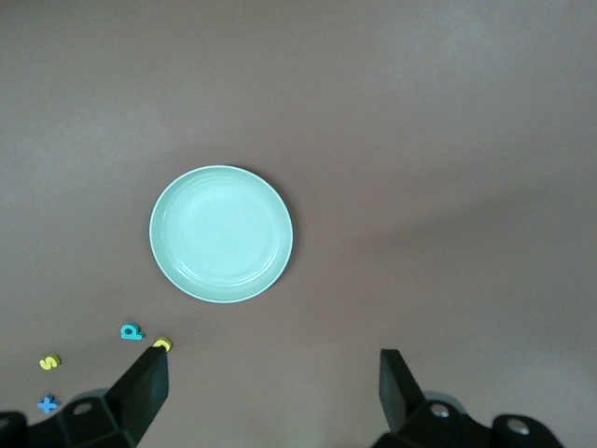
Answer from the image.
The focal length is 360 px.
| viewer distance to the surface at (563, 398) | 613 mm. |
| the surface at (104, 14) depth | 457 mm. |
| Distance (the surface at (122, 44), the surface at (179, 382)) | 507 mm. |
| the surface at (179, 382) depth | 585 mm. |
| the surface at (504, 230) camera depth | 540 mm. |
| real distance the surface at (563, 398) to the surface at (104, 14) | 915 mm. |
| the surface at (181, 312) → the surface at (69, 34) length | 409 mm. |
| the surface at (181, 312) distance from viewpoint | 557 mm. |
